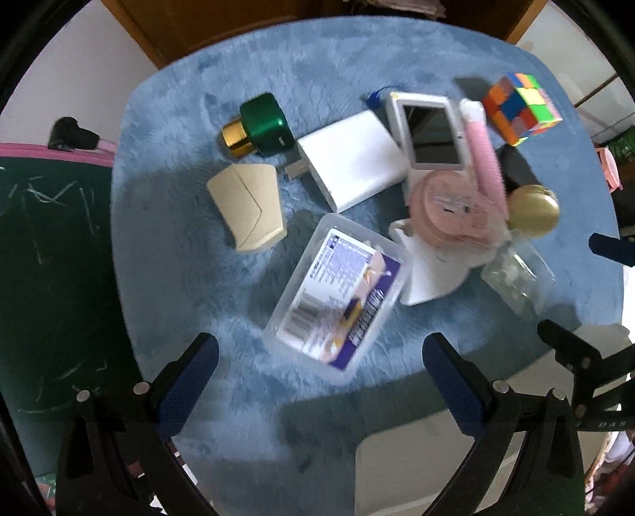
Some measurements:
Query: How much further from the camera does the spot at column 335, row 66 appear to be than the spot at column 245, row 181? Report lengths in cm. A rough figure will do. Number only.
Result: 3
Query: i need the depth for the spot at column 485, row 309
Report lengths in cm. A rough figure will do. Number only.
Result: 16
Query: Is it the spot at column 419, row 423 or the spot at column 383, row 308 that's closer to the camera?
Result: spot at column 383, row 308
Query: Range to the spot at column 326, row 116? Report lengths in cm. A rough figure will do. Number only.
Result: 17
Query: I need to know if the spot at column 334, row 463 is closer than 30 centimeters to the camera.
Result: Yes.
